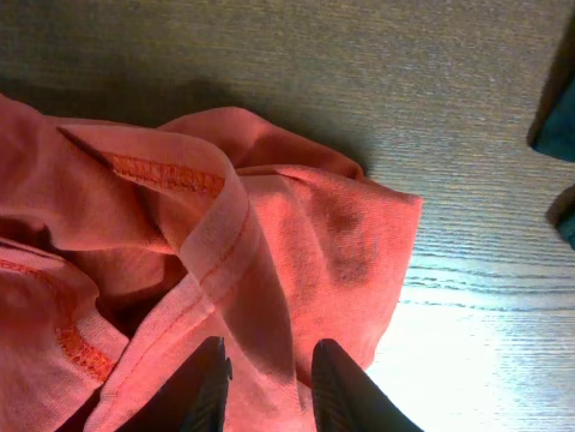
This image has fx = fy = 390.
Figure out the depth difference between the spot at pixel (417,395) and the closer spot at pixel (274,180)
Report lengths in inches. Answer: 4.0
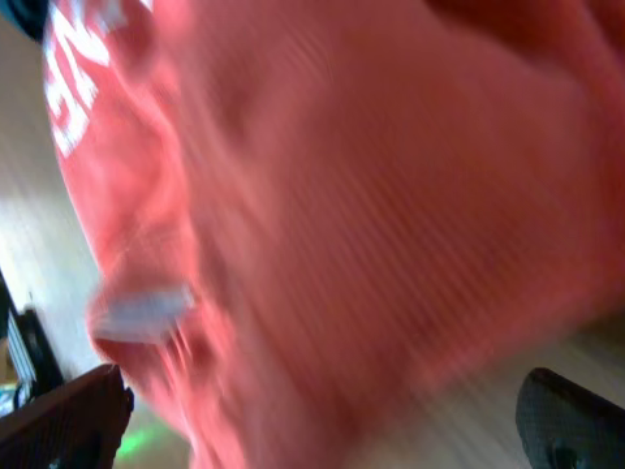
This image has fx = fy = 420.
Figure out the depth difference between the spot at pixel (63,373) and the closer spot at pixel (520,82)
Report lengths in inches. Answer: 13.8
